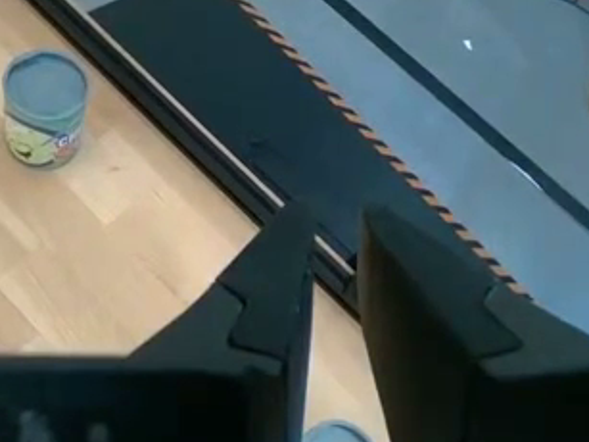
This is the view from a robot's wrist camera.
How broad is the round grey-topped can seen at column 45, row 77?
1) 9.2 centimetres
2) 5.8 centimetres
2
Quick one: depth of the round grey-topped can seen at column 45, row 77?
1) 86.9 centimetres
2) 47.9 centimetres
3) 157.5 centimetres
2
What length does the round grey-topped can seen at column 45, row 77 have?
1) 5.6 centimetres
2) 9.8 centimetres
3) 1.8 centimetres
4) 3.2 centimetres
2
